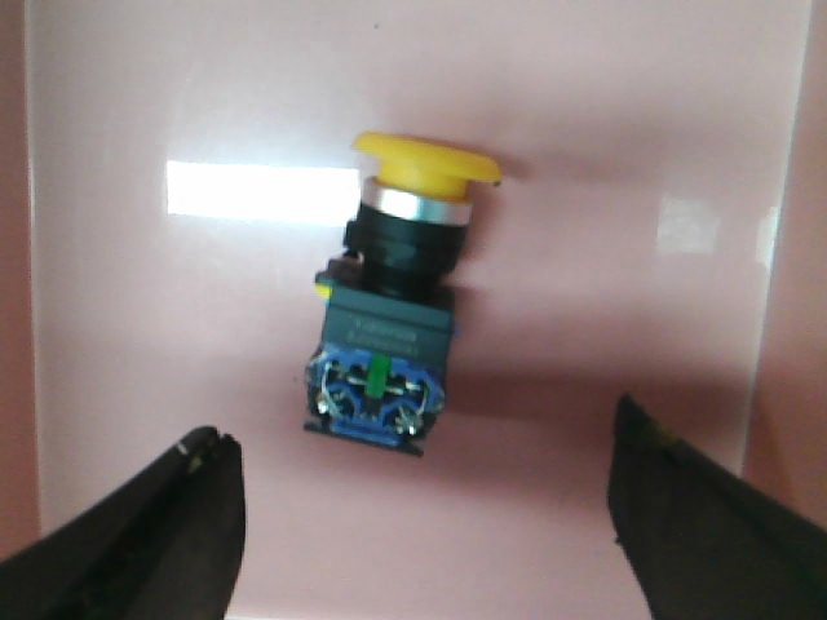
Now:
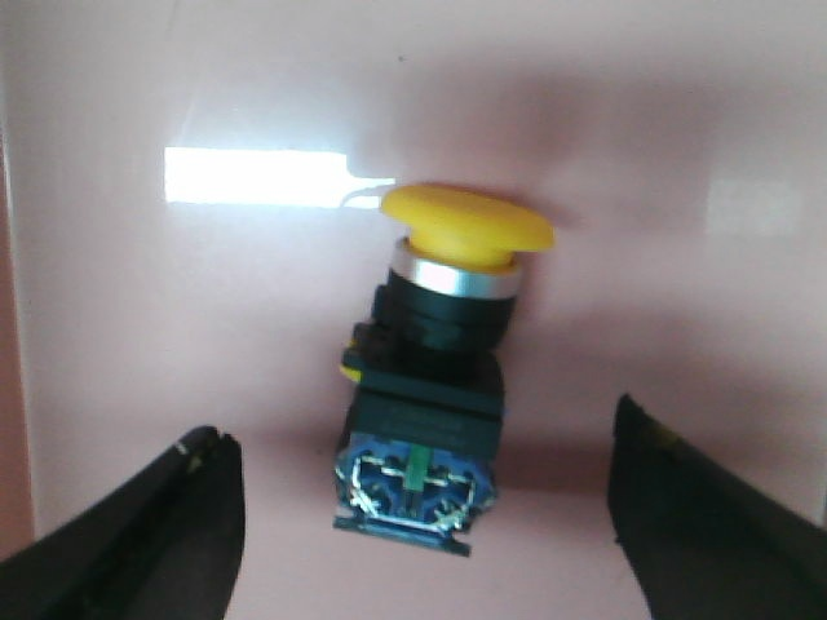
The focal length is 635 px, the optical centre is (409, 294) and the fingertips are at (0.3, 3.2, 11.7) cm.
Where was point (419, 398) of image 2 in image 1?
[380, 313]
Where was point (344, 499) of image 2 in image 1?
[314, 407]
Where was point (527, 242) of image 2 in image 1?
[479, 173]
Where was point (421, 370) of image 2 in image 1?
[383, 289]
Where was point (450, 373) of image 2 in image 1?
[408, 293]
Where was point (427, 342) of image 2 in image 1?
[388, 262]
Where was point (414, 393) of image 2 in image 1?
[376, 308]
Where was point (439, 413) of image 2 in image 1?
[397, 326]
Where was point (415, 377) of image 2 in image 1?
[377, 294]
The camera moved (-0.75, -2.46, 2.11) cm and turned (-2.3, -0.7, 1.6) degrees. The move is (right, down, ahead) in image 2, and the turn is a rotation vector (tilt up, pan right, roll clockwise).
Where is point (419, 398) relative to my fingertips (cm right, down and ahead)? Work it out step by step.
Same point in image 1: (380, 313)
Lens distortion: small
With the camera's turn undone = (380, 313) rotated by (2.3, 0.7, -1.6) degrees = (388, 288)
Disparity in y = 288 − 398 = -110 px
Pixels from centre = 288 − 294 = -6 px
Depth = (focal length × move down − pixels from centre × move ahead) ÷ disparity = (635 × (-2.46) − (-6) × 2.11) ÷ (-110) = (-1562.1 − (-12.66)) ÷ (-110) = -1549.44 ÷ (-110) = 14.1 cm
Right of the camera = (x − centre x) × depth ÷ focal length = (419 − 409) × 14.1 ÷ 635 = 0.2 cm
Down from the camera = (y − centre y) × depth ÷ focal length = (398 − 294) × 14.1 ÷ 635 = 2.3 cm
Offset = (right, down, depth) − fingertips = (0.2, 2.3, 14.1) − (0.3, 3.2, 11.7) = (-0.1, -0.9, 2.4) cm
Would closing now pinch that exact spot? no
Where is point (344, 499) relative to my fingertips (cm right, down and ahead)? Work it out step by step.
Same point in image 1: (314, 407)
Lens distortion: small
With the camera's turn undone = (314, 407) rotated by (2.3, 0.7, -1.6) degrees = (325, 383)
Disparity in y = 383 − 499 = -116 px
Pixels from centre = 383 − 294 = 89 px
Depth = (focal length × move down − pixels from centre × move ahead) ÷ disparity = (635 × (-2.46) − 89 × 2.11) ÷ (-116) = (-1562.1 − 187.79) ÷ (-116) = -1749.89 ÷ (-116) = 15.1 cm
Right of the camera = (x − centre x) × depth ÷ focal length = (344 − 409) × 15.1 ÷ 635 = -1.5 cm
Down from the camera = (y − centre y) × depth ÷ focal length = (499 − 294) × 15.1 ÷ 635 = 4.9 cm
Offset = (right, down, depth) − fingertips = (-1.5, 4.9, 15.1) − (0.3, 3.2, 11.7) = (-1.8, 1.7, 3.4) cm
Would closing now pinch that exact spot? no
